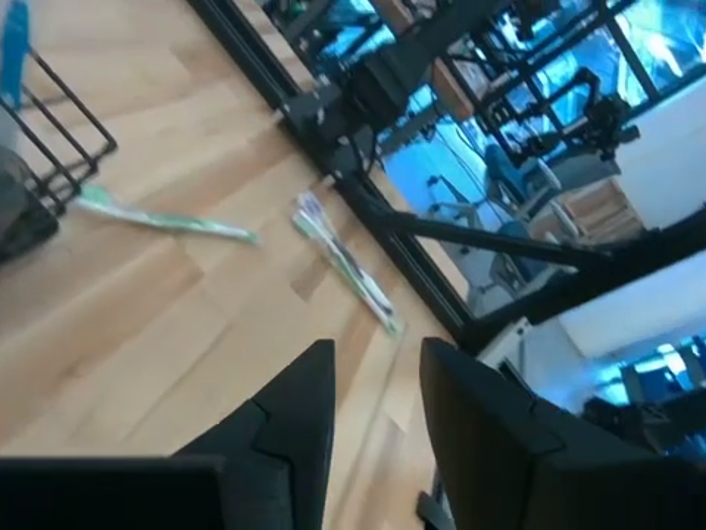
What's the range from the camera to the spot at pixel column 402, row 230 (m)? About 0.659 m.
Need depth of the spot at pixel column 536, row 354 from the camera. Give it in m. Maybe 3.567 m.
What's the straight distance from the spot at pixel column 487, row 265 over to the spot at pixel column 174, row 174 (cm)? My estimate is 251.9 cm.
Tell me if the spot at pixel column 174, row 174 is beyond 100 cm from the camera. No
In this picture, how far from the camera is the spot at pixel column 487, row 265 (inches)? That's 108.9 in.
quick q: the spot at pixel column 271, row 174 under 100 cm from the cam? Yes
